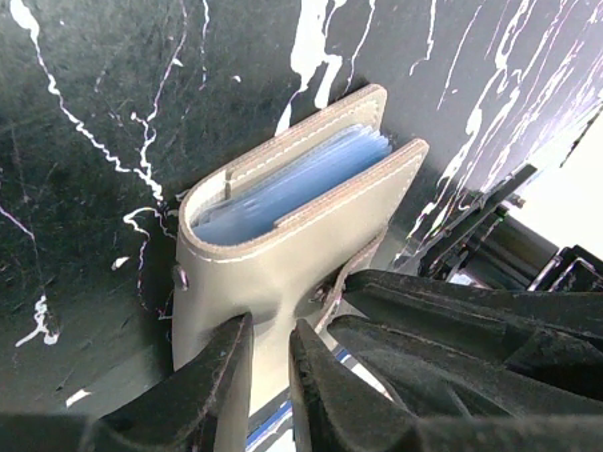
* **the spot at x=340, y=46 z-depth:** 5 in
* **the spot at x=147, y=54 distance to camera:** 3 in
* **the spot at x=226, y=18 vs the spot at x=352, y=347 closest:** the spot at x=226, y=18
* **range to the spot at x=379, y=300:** 6 in
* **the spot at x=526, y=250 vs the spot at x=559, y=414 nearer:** the spot at x=559, y=414
